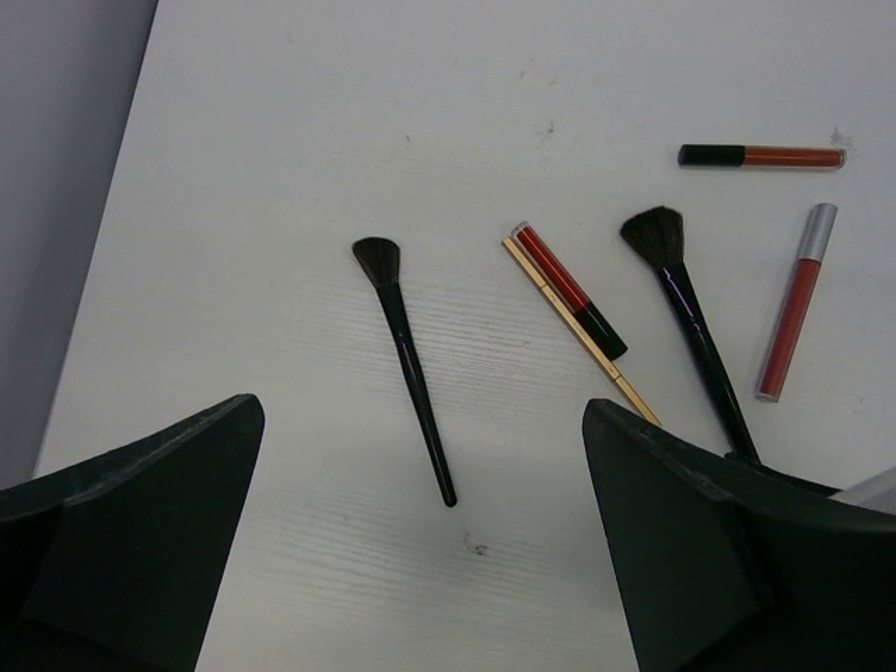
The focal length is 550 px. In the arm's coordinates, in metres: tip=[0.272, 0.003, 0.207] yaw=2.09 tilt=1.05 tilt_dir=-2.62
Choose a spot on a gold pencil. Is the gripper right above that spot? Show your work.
Gold pencil: pixel (608, 367)
Going straight down, the gripper lands at: (434, 422)
Gap right in the image: about 0.107 m
Gap up in the image: about 0.033 m
Image right, in the arm's axes = (cos(yaw), sin(yaw)) = (cos(2.09), sin(2.09)) = (-0.496, 0.868)
Image up, in the arm's axes = (-sin(yaw), cos(yaw)) = (-0.868, -0.496)
Move = gap right * image right + gap up * image up = 0.107 * (-0.496, 0.868) + 0.033 * (-0.868, -0.496) = (-0.082, 0.077) m
Target = tip + move = (0.272, 0.003) + (-0.082, 0.077) = (0.190, 0.080) m
Distance to move = sqrt((-0.082)^2 + 0.077^2) = 0.112 m
Lined up (within 0.02 m)? 0.112 >= 0.02, so no
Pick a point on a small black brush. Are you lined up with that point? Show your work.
Small black brush: pixel (378, 255)
Going straight down, the gripper lands at: (434, 422)
Gap right in the image: about -0.036 m
Gap up in the image: about 0.105 m
Image right, in the arm's axes = (cos(yaw), sin(yaw)) = (cos(2.09), sin(2.09)) = (-0.496, 0.868)
Image up, in the arm's axes = (-sin(yaw), cos(yaw)) = (-0.868, -0.496)
Move = gap right * image right + gap up * image up = -0.036 * (-0.496, 0.868) + 0.105 * (-0.868, -0.496) = (-0.073, -0.083) m
Target = tip + move = (0.272, 0.003) + (-0.073, -0.083) = (0.199, -0.080) m
Distance to move = sqrt((-0.073)^2 + (-0.083)^2) = 0.111 m
Lined up (within 0.02 m)? 0.111 >= 0.02, so no
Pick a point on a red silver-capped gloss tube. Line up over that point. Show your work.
Red silver-capped gloss tube: pixel (819, 224)
Going straight down, the gripper lands at: (434, 422)
Gap right in the image: about 0.247 m
Gap up in the image: about 0.126 m
Image right, in the arm's axes = (cos(yaw), sin(yaw)) = (cos(2.09), sin(2.09)) = (-0.496, 0.868)
Image up, in the arm's axes = (-sin(yaw), cos(yaw)) = (-0.868, -0.496)
Move = gap right * image right + gap up * image up = 0.247 * (-0.496, 0.868) + 0.126 * (-0.868, -0.496) = (-0.232, 0.152) m
Target = tip + move = (0.272, 0.003) + (-0.232, 0.152) = (0.040, 0.155) m
Distance to move = sqrt((-0.232)^2 + 0.152^2) = 0.277 m
Lined up before moving (within 0.02 m)? 0.277 >= 0.02, so no
